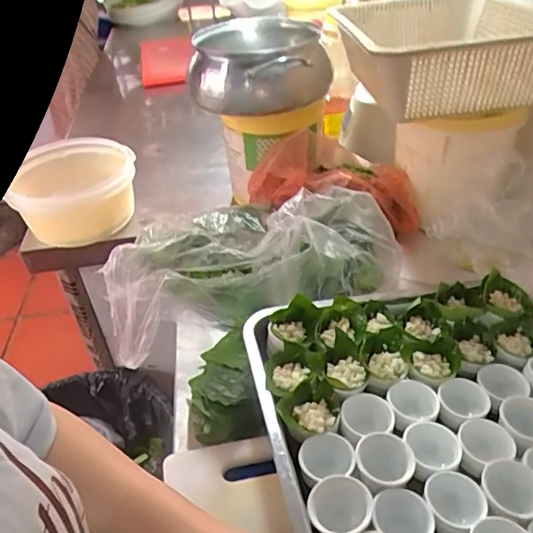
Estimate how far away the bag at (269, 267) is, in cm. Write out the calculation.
Edge pixels: (110, 316), (390, 225)
Real size ≈ 37.9 cm
Size in pixels = √((390 − 110)² + (316 − 225)²) = 294 px
Focal length ≈ 530 px
Distance = focal length × real size ÷ size in pixels = 530 × 37.9 ÷ 294 = 68.3 cm
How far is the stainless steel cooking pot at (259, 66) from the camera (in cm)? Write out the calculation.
Edge pixels: (188, 68), (332, 68)
Real size ≈ 22.7 cm
Size in pixels = 332 − 188 = 144 px
Distance = focal length × real size ÷ size in pixels = 530 × 22.7 ÷ 144 = 83.5 cm
